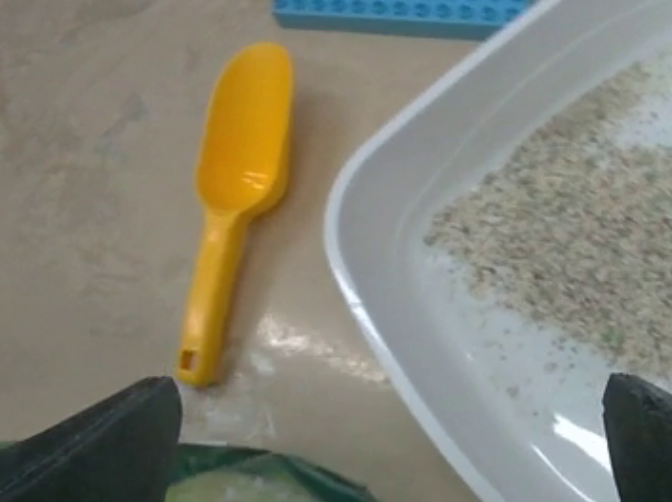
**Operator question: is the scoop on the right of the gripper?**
No

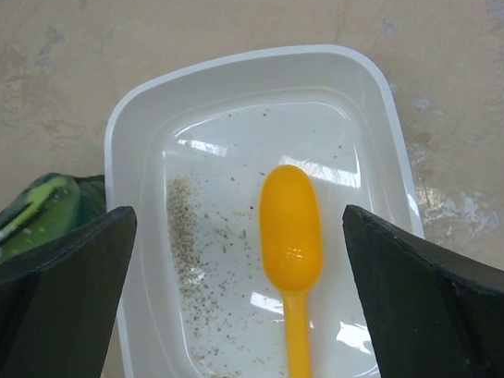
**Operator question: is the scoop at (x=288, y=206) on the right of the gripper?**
Yes

